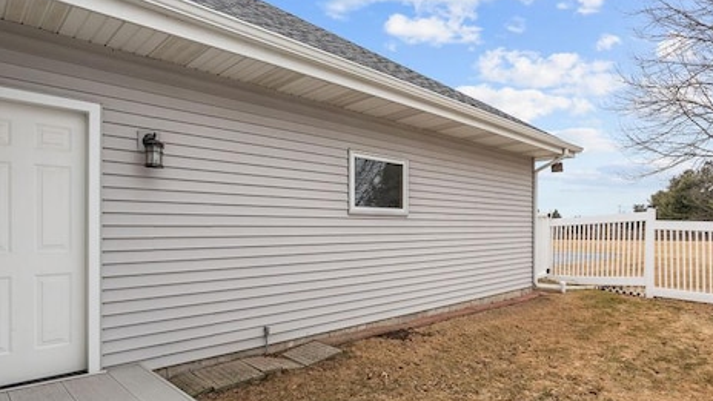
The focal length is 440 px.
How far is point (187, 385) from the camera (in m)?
3.717
